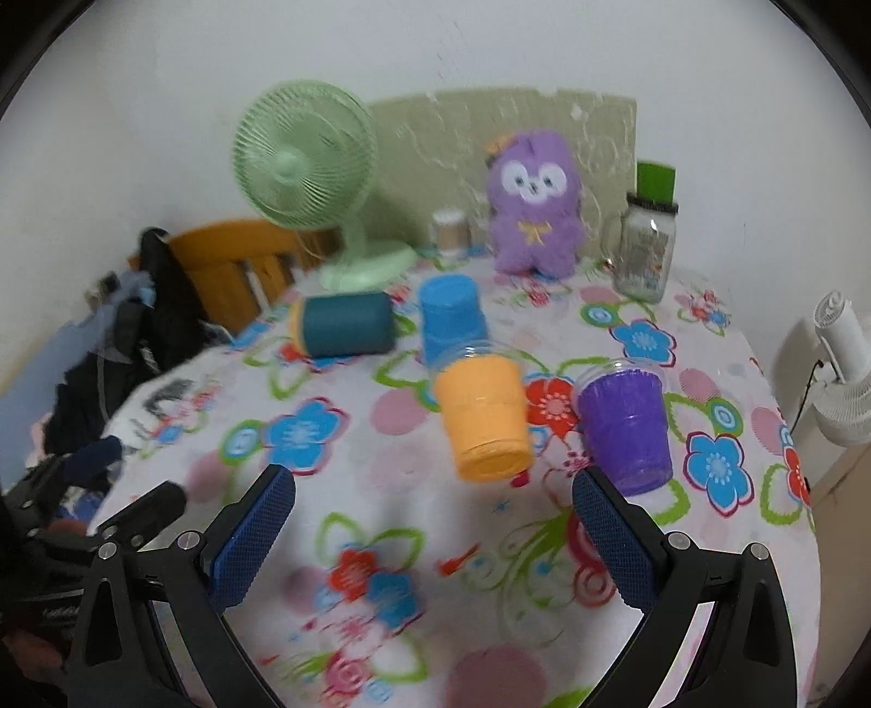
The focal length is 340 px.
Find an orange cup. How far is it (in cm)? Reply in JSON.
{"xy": [479, 382], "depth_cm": 22.5}
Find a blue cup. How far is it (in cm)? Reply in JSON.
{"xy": [449, 300], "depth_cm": 27.6}
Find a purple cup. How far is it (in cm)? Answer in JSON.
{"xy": [618, 402], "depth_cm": 19.6}
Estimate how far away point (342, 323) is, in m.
0.338
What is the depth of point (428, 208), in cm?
54.5
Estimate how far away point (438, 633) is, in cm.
15.5
